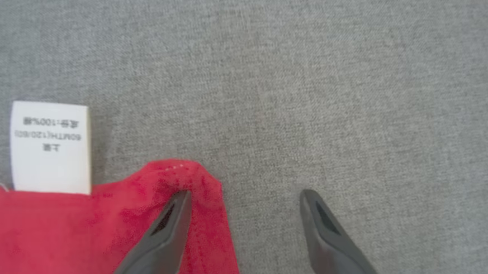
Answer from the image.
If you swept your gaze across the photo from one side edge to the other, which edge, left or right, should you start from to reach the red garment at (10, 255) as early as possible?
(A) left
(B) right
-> (A)
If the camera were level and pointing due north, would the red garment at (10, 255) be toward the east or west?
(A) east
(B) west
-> (B)
